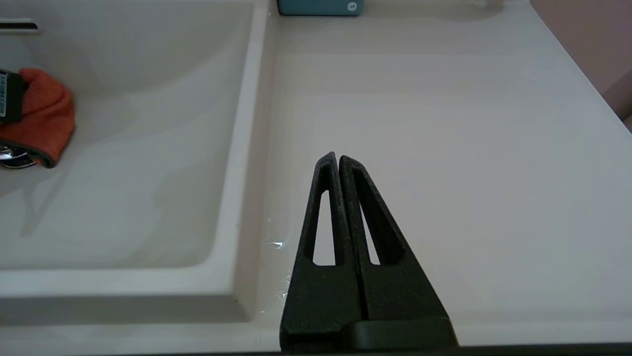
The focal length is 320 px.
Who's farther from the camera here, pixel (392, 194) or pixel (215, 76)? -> Pixel (215, 76).
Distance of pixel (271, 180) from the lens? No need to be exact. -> 30 cm.
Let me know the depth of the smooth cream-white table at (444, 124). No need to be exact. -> 34 cm.
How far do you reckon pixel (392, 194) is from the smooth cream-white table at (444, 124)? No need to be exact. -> 11 cm.
